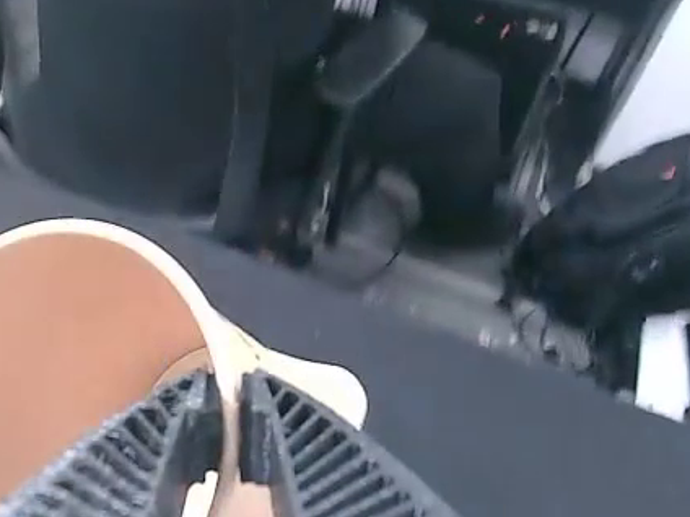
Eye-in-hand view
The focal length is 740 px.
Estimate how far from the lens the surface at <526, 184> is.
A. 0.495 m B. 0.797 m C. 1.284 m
C
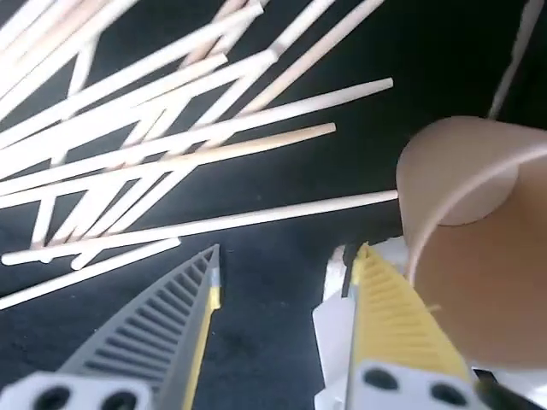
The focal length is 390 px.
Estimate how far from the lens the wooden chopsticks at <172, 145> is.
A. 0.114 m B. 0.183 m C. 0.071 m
B
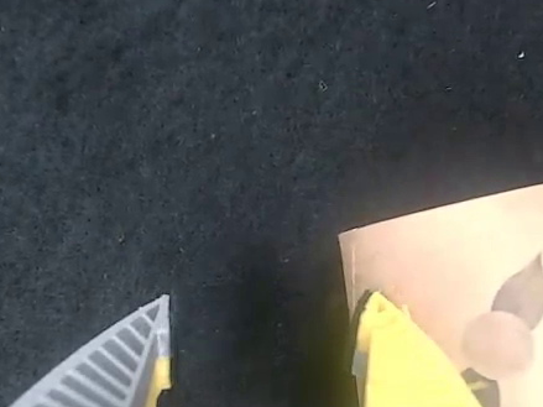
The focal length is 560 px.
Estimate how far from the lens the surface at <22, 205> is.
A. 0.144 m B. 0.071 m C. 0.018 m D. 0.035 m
A
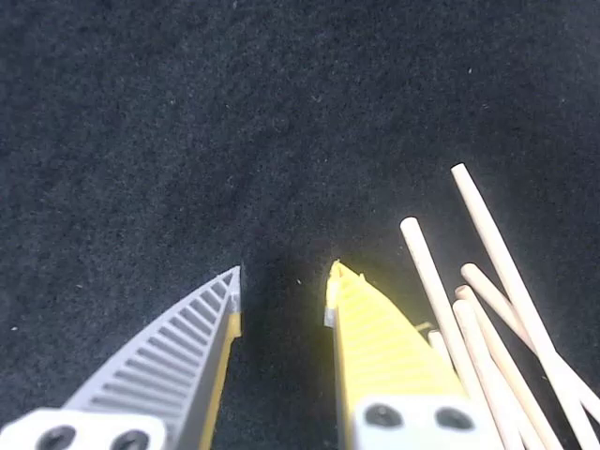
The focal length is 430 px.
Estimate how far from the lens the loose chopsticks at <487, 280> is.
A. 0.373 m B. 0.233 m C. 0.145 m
C
